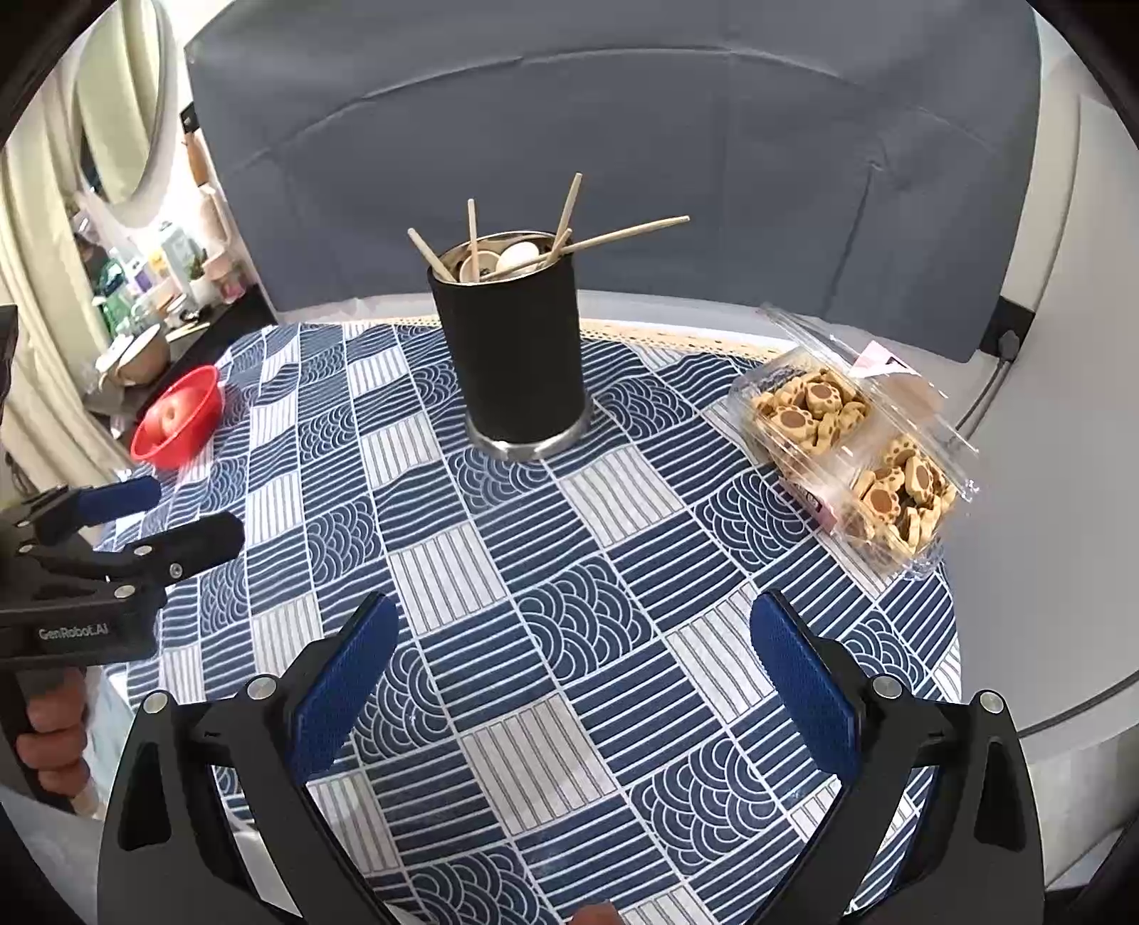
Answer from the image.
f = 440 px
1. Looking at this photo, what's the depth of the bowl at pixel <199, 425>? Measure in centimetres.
The camera is 40.8 cm from the bowl at pixel <199, 425>.
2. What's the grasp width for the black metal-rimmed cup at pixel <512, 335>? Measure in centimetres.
9.5 cm wide.
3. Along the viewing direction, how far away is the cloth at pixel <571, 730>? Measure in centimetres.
Looks like 23.1 cm.
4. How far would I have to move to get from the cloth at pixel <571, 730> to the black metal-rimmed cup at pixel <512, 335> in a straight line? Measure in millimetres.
Just about 255 mm.
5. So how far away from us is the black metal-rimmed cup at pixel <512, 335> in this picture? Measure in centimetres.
I'd estimate 28.2 cm.
